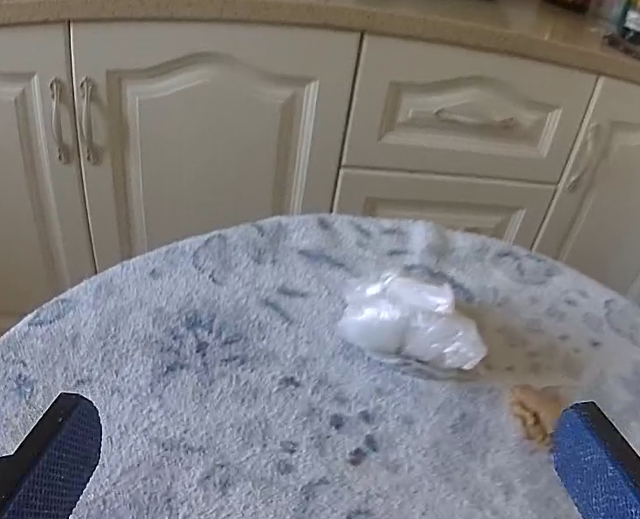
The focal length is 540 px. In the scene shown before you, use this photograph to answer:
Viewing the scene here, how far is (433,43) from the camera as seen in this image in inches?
28.65

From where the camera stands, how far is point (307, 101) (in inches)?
30.32

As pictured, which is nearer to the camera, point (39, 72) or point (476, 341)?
point (476, 341)

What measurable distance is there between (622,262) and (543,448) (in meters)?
0.962

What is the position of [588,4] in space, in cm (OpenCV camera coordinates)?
(61.1, -57.7, 104.8)

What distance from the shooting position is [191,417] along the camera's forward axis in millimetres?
286

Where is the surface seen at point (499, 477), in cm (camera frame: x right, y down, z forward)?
(9.9, 12.0, 27.6)

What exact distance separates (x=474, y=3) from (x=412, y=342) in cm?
76.1

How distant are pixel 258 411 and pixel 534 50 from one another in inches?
27.45

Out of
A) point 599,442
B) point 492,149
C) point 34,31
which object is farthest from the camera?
point 492,149

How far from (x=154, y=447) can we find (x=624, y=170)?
0.959 meters

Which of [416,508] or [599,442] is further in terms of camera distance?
[416,508]

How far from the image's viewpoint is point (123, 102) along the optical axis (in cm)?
73.4

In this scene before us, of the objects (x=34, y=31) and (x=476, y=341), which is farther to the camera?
(x=34, y=31)

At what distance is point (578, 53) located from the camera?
29.59 inches

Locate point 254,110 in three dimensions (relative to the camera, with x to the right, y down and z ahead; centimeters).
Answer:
(-9.4, -21.4, 77.0)

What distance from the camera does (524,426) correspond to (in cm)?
30.3

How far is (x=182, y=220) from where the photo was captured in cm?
88.2

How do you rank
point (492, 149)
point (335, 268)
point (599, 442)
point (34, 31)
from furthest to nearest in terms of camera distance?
point (492, 149)
point (34, 31)
point (335, 268)
point (599, 442)

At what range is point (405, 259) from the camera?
0.413 m

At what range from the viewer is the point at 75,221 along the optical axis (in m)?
0.859

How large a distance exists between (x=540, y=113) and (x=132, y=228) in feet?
2.275

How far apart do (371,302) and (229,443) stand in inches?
4.25
